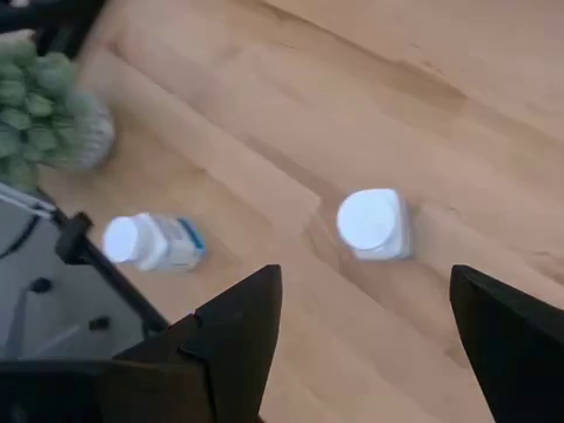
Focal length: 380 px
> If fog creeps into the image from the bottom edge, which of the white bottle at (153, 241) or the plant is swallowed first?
the white bottle
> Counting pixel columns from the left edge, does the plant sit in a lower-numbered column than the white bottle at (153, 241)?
yes
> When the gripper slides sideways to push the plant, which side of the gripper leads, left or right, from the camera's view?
left
